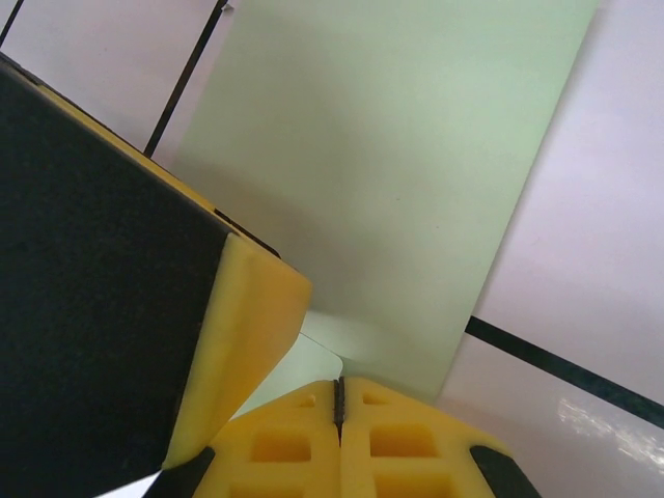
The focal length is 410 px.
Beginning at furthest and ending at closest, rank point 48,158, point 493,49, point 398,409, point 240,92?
point 240,92, point 493,49, point 398,409, point 48,158

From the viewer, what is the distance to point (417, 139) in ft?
0.332

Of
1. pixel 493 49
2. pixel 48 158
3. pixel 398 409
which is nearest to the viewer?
pixel 48 158

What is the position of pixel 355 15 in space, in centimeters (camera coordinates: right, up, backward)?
(0.7, 6.6, -11.3)

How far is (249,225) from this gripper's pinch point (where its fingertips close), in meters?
0.053

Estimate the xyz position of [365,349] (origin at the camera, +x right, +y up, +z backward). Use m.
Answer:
(0.008, -0.023, -0.097)

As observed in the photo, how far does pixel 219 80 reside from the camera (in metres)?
0.125

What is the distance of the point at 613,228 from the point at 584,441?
0.142ft

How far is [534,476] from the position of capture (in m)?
0.081

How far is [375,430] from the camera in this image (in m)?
0.069

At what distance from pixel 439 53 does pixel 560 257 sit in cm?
5.8

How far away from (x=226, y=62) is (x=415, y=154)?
0.068m

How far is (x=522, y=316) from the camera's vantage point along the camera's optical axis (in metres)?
0.087

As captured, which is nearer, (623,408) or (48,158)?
(48,158)

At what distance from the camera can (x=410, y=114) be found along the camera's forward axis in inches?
4.05

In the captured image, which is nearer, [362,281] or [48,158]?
[48,158]

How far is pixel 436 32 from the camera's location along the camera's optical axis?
0.342 ft

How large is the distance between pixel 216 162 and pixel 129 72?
2.09 inches

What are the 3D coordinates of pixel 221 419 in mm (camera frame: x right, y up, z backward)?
(-17, -26, -63)

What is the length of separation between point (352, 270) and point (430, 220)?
0.073 ft

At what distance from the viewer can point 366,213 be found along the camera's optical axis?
10.2 cm

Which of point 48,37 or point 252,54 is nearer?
point 252,54

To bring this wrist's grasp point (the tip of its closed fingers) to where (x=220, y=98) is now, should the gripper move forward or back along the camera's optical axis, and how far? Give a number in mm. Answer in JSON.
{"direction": "forward", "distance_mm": 31}

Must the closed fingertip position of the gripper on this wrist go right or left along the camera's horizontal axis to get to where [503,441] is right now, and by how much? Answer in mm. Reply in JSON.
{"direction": "right", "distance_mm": 34}

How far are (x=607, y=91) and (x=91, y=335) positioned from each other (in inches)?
4.23

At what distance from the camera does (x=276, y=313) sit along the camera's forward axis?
0.072 m

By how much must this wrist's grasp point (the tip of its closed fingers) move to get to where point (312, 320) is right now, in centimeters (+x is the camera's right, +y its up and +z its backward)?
(-0.7, 1.8, -0.9)
